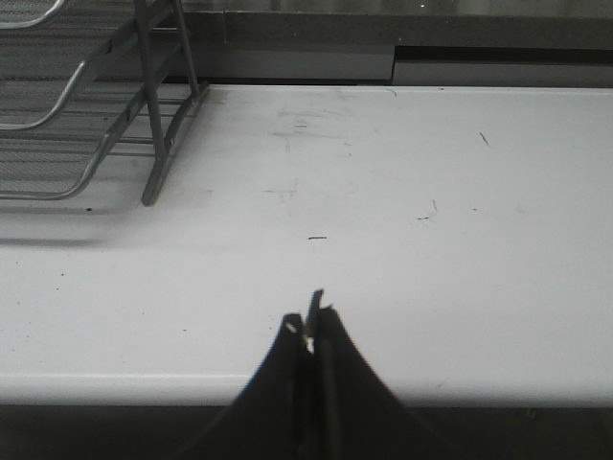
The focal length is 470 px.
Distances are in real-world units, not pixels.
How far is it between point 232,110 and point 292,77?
11.8 centimetres

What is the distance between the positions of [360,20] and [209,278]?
1.373 feet

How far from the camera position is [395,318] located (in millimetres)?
317

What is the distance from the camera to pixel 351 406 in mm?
73

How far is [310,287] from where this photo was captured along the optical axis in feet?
1.114

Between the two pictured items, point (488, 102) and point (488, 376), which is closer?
point (488, 376)

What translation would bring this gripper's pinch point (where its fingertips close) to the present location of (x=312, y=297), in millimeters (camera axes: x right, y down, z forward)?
(3, 22, 210)

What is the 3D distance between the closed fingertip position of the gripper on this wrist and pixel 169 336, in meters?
0.210

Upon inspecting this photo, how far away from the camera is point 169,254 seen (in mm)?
367

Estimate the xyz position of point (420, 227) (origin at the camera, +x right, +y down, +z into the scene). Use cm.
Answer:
(9.8, 0.7, 39.9)

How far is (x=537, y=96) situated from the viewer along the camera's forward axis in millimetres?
643

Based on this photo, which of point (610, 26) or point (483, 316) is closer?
point (483, 316)

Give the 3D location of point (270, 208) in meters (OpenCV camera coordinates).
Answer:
(-0.030, -0.009, 0.420)

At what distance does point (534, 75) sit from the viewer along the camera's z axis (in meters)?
0.658

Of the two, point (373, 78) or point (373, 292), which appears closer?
point (373, 292)

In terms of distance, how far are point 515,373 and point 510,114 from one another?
40.0cm

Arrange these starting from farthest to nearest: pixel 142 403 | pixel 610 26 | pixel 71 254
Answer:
pixel 610 26 > pixel 71 254 > pixel 142 403

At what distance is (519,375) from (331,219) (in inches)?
7.33

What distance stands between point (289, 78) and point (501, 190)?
340 millimetres

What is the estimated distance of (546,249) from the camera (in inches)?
14.89

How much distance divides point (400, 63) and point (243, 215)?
1.202 feet

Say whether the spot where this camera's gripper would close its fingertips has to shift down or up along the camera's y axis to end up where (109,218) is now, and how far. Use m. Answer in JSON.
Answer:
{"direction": "up", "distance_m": 0.032}

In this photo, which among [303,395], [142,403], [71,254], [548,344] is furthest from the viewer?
[71,254]

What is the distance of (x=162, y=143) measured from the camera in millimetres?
453

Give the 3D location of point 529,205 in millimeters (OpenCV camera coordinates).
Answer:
(204, -12, 429)

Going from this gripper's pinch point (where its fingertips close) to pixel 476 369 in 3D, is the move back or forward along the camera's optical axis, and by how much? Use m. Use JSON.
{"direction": "forward", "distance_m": 0.169}

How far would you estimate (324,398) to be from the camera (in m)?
0.081
